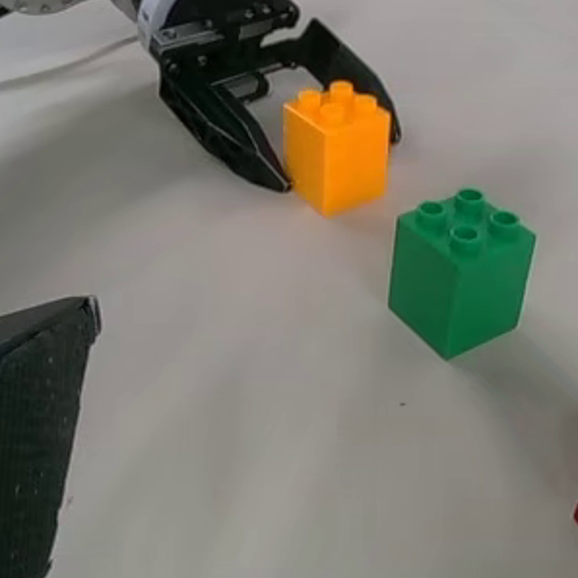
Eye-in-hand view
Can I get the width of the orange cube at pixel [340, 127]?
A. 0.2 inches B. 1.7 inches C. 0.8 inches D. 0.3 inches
B
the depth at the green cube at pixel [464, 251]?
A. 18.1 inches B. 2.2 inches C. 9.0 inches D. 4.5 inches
C
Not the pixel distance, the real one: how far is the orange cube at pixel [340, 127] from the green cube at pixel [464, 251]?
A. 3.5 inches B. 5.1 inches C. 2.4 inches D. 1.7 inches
A
